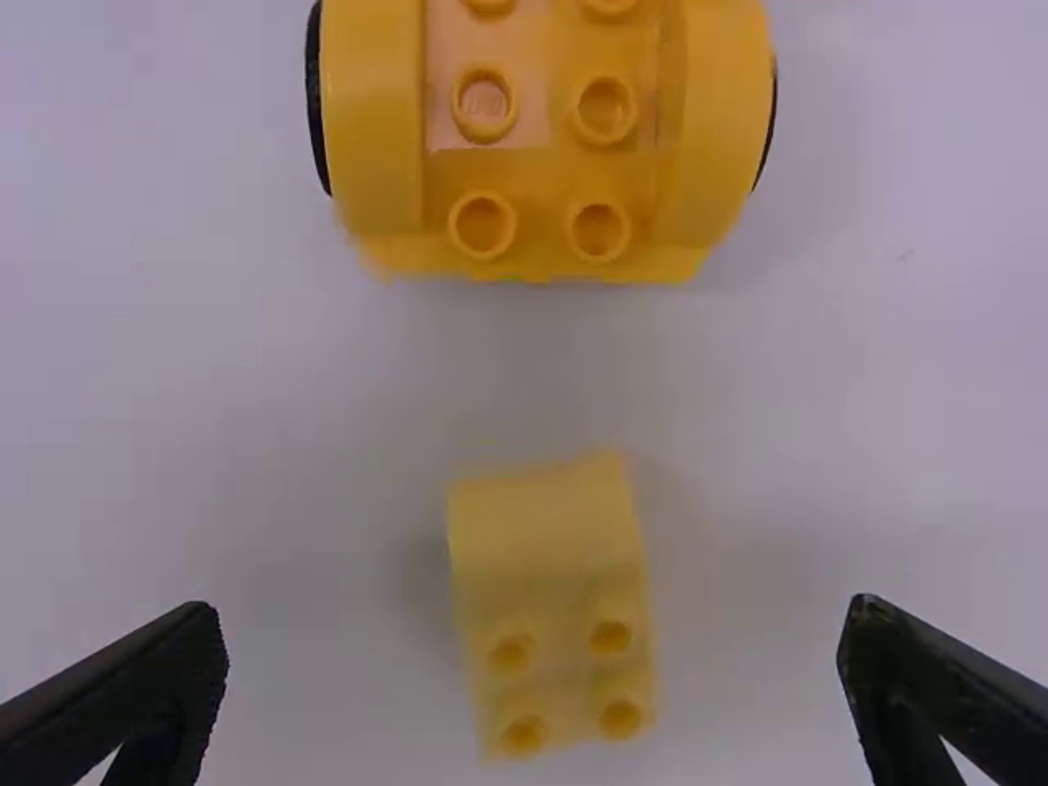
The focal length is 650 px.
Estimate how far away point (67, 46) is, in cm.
9.8
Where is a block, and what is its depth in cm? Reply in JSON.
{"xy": [544, 539], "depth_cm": 10.3}
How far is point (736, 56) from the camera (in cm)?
7.8
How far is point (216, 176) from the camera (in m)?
0.104
